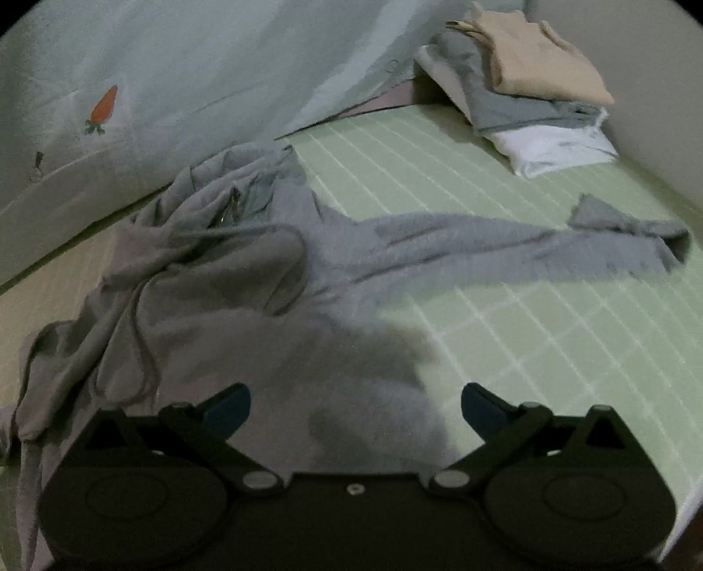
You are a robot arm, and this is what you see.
### I want to know how far the point at (239,37) is from the camera. Answer in centimetres. Answer in a sentence.
The point at (239,37) is at a depth of 28.3 cm.

### How far is the point at (317,269) to the point at (239,37) in centimetres? Answer in a sentence.
A string stretched from the point at (317,269) to the point at (239,37) would measure 32.8 cm.

### Not the pixel distance, the real one: how far is the point at (283,191) from the point at (443,446) in centimetres? Answer in a sentence.
In the real scene, the point at (283,191) and the point at (443,446) are separated by 27.6 cm, point to point.

### For this image, determine the depth of the point at (283,191). Answer in centimetres. Answer in a sentence.
The point at (283,191) is at a depth of 31.7 cm.

### Depth-wise, which is further back, the point at (592,188) or the point at (317,269)? Answer in a sentence.
From the camera's viewpoint, the farther of the point at (592,188) and the point at (317,269) is the point at (592,188).

### The point at (592,188) and the point at (301,84): distance in centimetres? Answer in a sentence.
The point at (592,188) and the point at (301,84) sit about 43.9 cm from each other.

### The point at (443,446) and the point at (301,84): which is further from the camera? Answer in a sentence.
Measured from the camera, the farther of the point at (443,446) and the point at (301,84) is the point at (301,84).

### Does the point at (108,137) lie beyond 60 cm of the camera?
no

